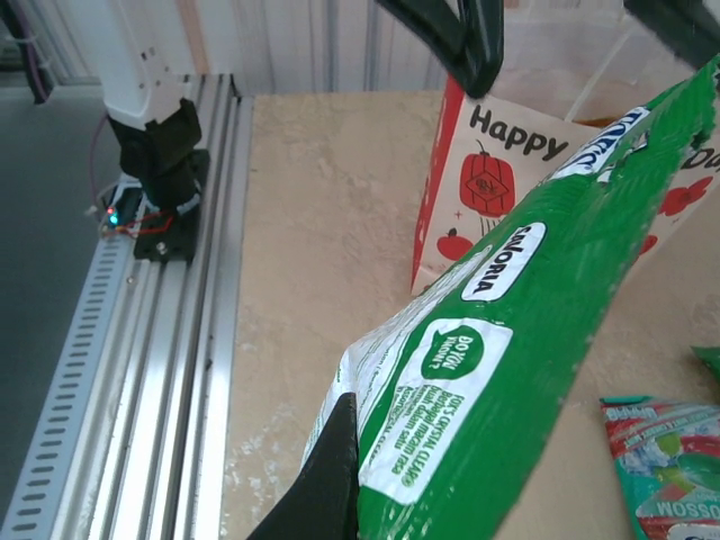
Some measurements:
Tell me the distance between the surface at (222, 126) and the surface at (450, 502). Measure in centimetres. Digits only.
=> 72.1
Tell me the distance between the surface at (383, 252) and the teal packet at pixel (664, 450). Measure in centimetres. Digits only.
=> 33.8
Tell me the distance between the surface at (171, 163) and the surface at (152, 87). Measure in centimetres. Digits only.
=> 8.5
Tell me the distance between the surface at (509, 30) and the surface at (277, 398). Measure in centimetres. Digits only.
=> 40.3
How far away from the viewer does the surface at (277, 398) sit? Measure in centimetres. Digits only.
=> 43.2
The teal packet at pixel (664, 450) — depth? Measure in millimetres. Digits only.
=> 383
